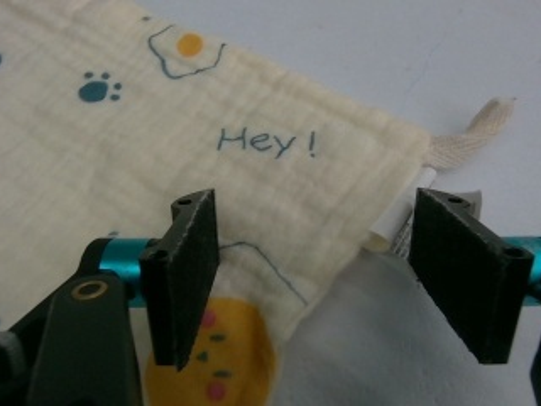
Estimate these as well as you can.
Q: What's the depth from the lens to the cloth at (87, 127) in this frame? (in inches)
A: 5.0 inches
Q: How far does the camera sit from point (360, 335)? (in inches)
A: 3.9 inches
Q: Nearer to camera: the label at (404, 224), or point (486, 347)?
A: point (486, 347)
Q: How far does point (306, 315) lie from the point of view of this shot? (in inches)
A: 4.0 inches
